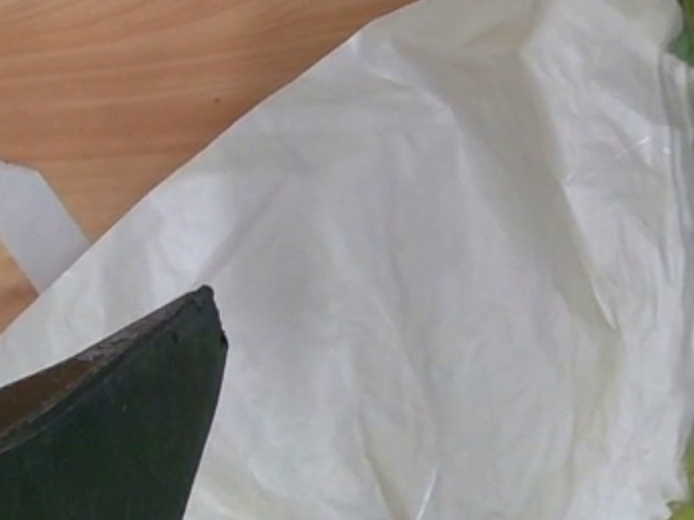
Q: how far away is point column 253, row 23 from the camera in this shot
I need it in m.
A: 0.350
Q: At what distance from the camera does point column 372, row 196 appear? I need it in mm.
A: 302
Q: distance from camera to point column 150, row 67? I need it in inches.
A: 13.7
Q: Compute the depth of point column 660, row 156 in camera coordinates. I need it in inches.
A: 13.5
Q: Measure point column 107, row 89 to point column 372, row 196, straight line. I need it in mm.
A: 118
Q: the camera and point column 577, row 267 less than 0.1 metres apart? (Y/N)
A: N
